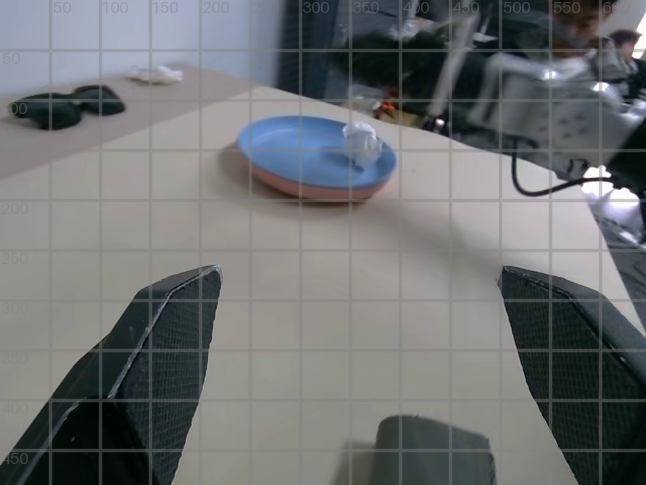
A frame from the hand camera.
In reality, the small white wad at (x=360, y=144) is 2.3 inches wide.
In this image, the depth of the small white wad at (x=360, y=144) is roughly 19.5 inches.
